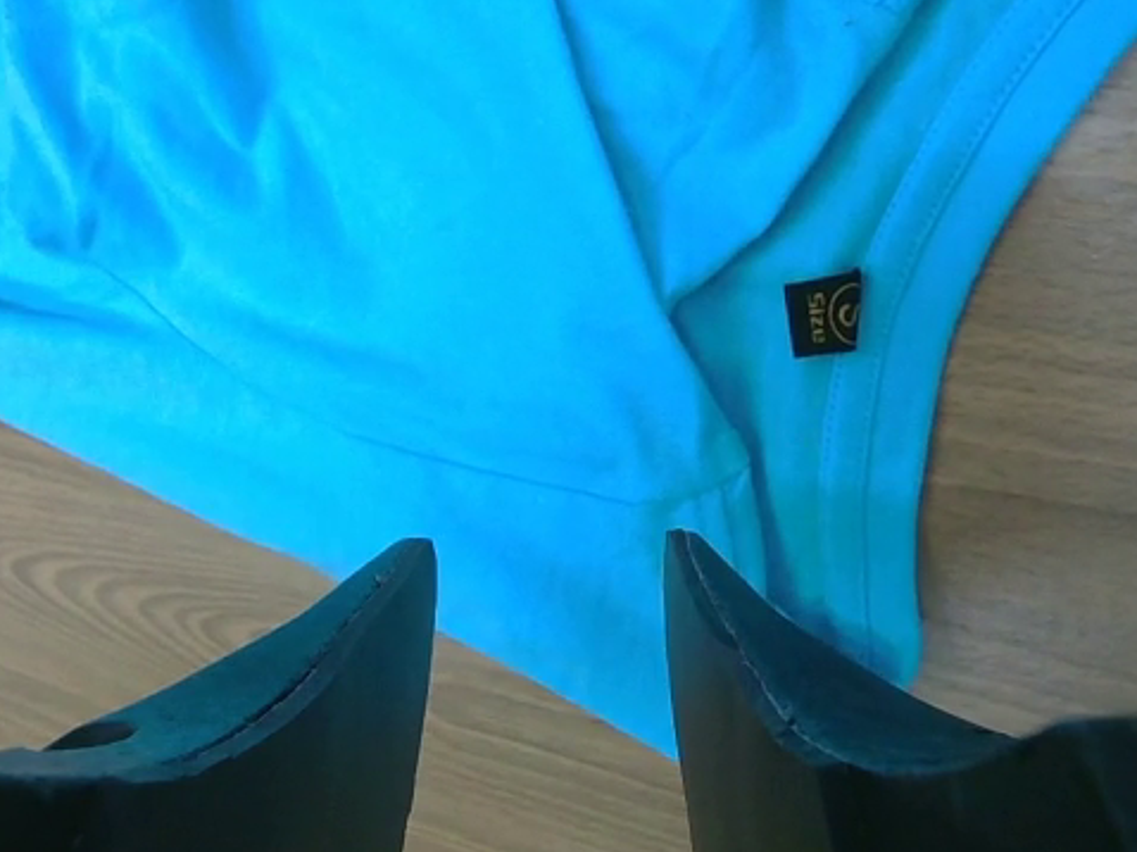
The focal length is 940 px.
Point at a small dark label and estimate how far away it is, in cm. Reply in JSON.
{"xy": [826, 303], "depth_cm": 20.5}
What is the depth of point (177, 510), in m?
0.298
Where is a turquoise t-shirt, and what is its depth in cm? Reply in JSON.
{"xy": [531, 213], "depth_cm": 22.7}
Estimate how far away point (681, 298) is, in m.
0.220
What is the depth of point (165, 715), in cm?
8.0
